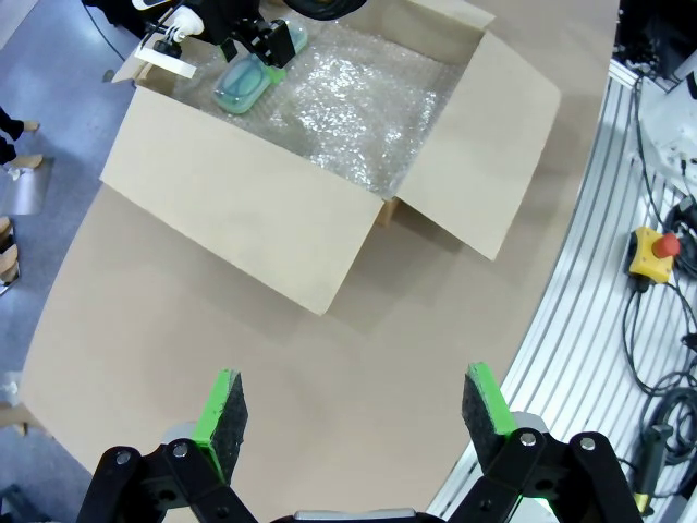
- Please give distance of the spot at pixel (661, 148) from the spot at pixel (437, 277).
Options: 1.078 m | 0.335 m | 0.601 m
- 0.601 m
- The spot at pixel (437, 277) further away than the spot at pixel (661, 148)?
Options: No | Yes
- No
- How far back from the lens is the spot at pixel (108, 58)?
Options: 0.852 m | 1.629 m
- 1.629 m
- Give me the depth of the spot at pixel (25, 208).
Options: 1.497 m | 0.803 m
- 1.497 m
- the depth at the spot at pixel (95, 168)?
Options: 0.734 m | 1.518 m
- 1.518 m
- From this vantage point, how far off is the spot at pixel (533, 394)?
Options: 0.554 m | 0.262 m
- 0.554 m
